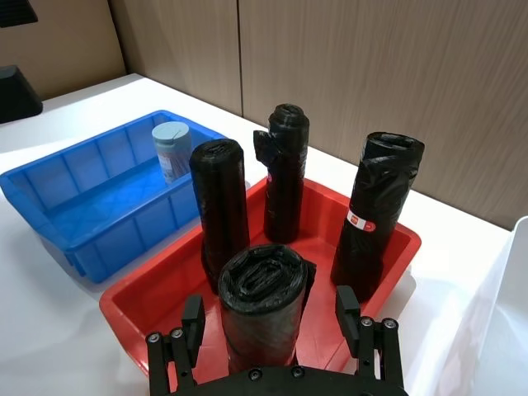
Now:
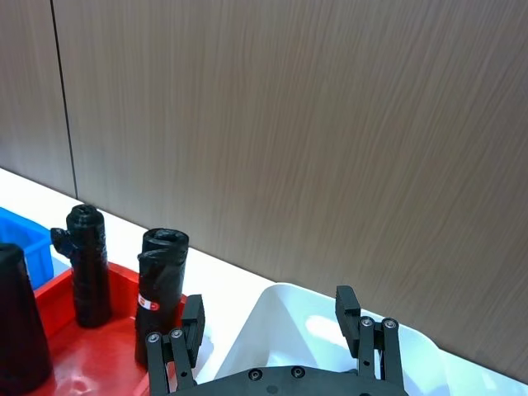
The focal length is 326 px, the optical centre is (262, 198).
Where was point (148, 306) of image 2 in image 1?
[361, 226]
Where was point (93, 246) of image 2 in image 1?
[297, 152]
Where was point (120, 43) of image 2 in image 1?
out of view
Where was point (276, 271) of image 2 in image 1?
[485, 205]
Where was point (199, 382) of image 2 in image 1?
[404, 319]
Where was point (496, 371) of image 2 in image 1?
out of view
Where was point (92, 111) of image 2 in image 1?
[268, 13]
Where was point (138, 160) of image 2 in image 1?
[316, 68]
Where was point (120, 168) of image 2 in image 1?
[294, 80]
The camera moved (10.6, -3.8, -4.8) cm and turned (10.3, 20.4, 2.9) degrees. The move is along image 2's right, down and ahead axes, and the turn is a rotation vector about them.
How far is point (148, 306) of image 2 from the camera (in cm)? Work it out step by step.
Match in image 1: (361, 226)
Lens distortion: small
With the camera's turn undone = (361, 226) rotated by (-10.3, -20.4, -2.9) degrees = (246, 283)
Disparity in x = 246 − 148 = 98 px
Pixels from centre = 246 − 262 = -16 px
Depth = (focal length × move right − pixels from centre × move ahead) ÷ disparity = (326 × 10.6 − (-16) × (-4.8)) ÷ 98 = (3455.6 − 76.8) ÷ 98 = 3378.8 ÷ 98 = 34.5 cm
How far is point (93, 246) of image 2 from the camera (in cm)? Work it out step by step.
Match in image 1: (297, 152)
Lens distortion: small
With the camera's turn undone = (297, 152) rotated by (-10.3, -20.4, -2.9) degrees = (178, 212)
Disparity in x = 178 − 93 = 85 px
Pixels from centre = 178 − 262 = -84 px
Depth = (focal length × move right − pixels from centre × move ahead) ÷ disparity = (326 × 10.6 − (-84) × (-4.8)) ÷ 85 = (3455.6 − 403.2) ÷ 85 = 3052.4 ÷ 85 = 35.9 cm
